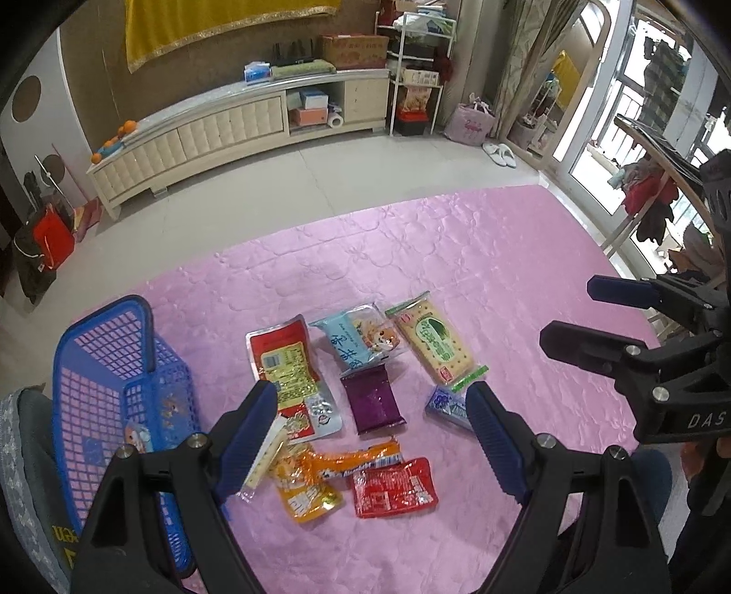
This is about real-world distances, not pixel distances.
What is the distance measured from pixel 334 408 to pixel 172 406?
16.8cm

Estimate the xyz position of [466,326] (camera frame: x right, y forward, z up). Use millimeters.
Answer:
(126, 346, -25)

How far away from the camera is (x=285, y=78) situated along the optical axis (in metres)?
0.961

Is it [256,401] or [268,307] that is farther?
[268,307]

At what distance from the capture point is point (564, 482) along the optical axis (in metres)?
0.050

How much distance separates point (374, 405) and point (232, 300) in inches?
8.94

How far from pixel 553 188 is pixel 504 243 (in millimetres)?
1477

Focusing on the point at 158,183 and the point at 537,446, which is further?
the point at 158,183

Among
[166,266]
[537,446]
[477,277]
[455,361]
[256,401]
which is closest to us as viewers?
[537,446]

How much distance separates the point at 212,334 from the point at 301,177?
3.471ft

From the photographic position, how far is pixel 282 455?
0.822 feet

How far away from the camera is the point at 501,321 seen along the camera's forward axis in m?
0.353

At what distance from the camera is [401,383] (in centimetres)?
30.4

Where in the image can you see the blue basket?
[105, 379]

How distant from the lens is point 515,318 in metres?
0.357

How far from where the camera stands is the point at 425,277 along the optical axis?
381mm

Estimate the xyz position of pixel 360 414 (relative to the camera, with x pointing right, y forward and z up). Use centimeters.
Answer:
(-0.9, 27.9, -11.3)

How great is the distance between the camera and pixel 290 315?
1.110ft
